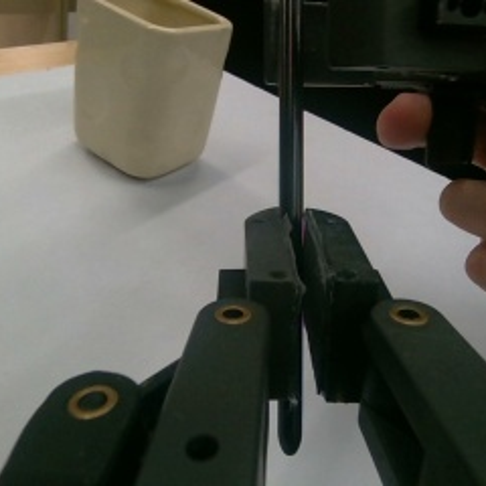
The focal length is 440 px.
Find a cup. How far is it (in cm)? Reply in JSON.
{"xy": [152, 47], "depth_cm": 25.7}
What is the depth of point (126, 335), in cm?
21.7
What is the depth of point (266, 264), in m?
0.085
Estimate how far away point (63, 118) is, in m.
0.357
